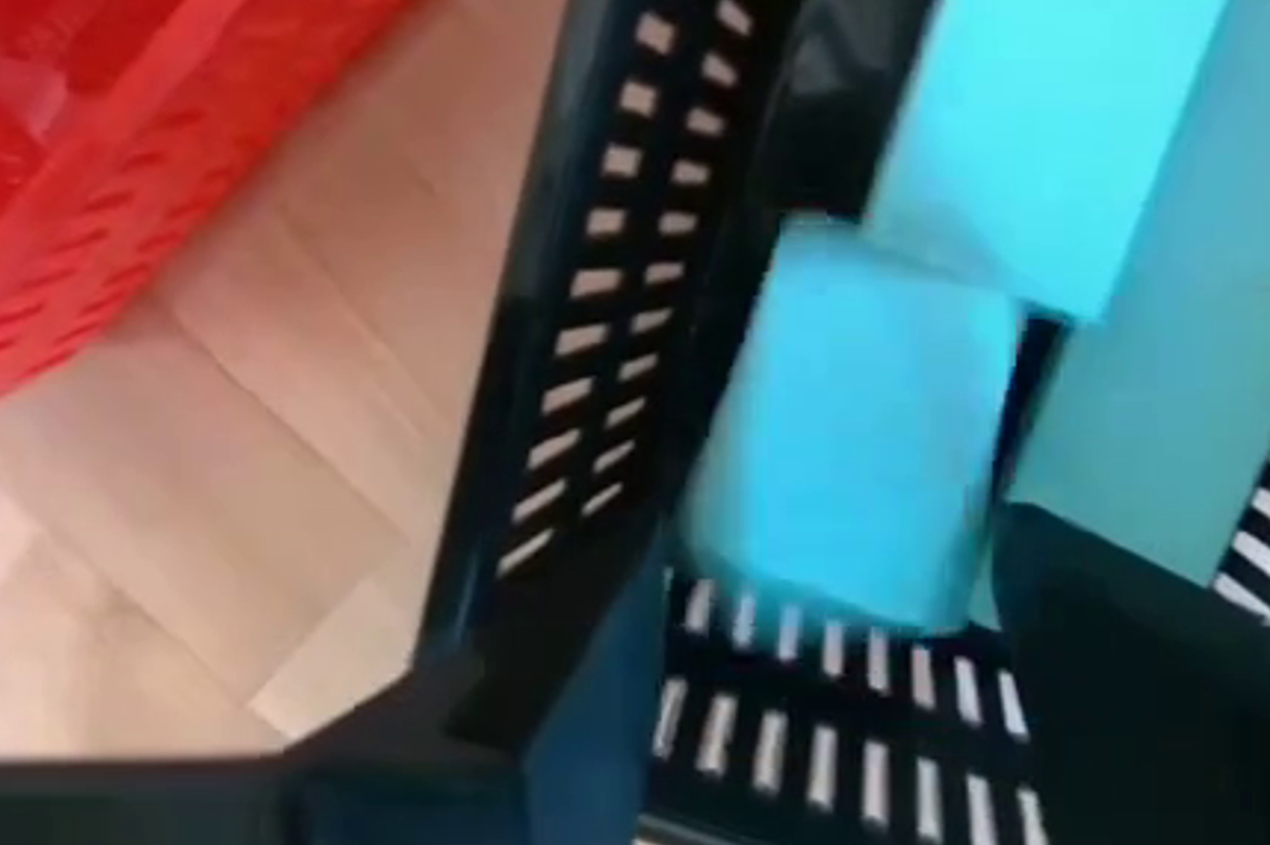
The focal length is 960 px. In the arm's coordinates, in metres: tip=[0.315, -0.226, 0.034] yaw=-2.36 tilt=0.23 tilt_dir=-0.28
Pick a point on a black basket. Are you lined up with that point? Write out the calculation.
Black basket: at (645, 255)
Spot straight below the gripper: (820, 556)
Gap right in the image ≈ -0.023 m
Gap up in the image ≈ 0.033 m
Image right, in the arm's axes = (cos(yaw), sin(yaw)) = (cos(-2.36), sin(-2.36)) = (-0.710, -0.704)
Image up, in the arm's axes = (-sin(yaw), cos(yaw)) = (0.704, -0.710)
Move = gap right × image right + gap up × image up = -0.023 × (-0.710, -0.704) + 0.033 × (0.704, -0.710) = (0.040, -0.007) m
Goal = tip + move = (0.315, -0.226) + (0.040, -0.007) = (0.355, -0.233) m
Distance to move = √(0.040² + (-0.007)²) = 0.041 m
Lined up (within 0.02 m)? 0.041 ≥ 0.02, so no
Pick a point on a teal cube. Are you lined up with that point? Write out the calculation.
Teal cube: at (855, 447)
Spot straight below the gripper: (820, 556)
Gap right in the image ≈ 0.003 m
Gap up in the image ≈ 0.013 m
Image right, in the arm's axes = (cos(yaw), sin(yaw)) = (cos(-2.36), sin(-2.36)) = (-0.710, -0.704)
Image up, in the arm's axes = (-sin(yaw), cos(yaw)) = (0.704, -0.710)
Move = gap right × image right + gap up × image up = 0.003 × (-0.710, -0.704) + 0.013 × (0.704, -0.710) = (0.007, -0.011) m
Goal = tip + move = (0.315, -0.226) + (0.007, -0.011) = (0.322, -0.237) m
Distance to move = √(0.007² + (-0.011)²) = 0.013 m
Lined up (within 0.02 m)? 0.013 < 0.02, so yes
